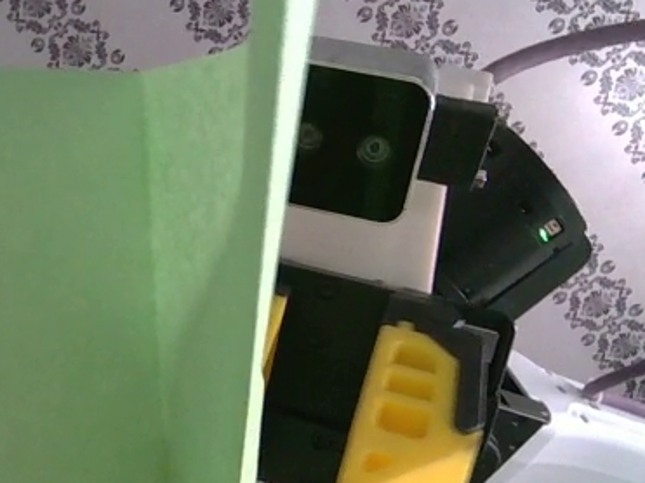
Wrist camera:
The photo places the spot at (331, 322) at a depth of 19.8 cm.
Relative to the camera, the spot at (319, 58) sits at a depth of 18.2 cm.
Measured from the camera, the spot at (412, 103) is 18.0 cm away.
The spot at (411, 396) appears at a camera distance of 15.7 cm.
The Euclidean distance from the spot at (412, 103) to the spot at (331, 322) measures 6.4 cm.
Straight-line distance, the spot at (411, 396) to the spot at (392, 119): 7.1 cm.
